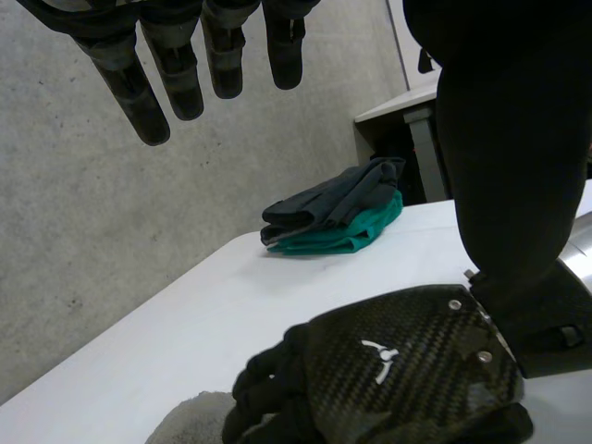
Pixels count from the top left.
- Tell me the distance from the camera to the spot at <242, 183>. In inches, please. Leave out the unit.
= 40.7
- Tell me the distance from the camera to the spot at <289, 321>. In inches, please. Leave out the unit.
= 18.4
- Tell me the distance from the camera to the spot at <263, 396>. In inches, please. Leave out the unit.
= 7.7
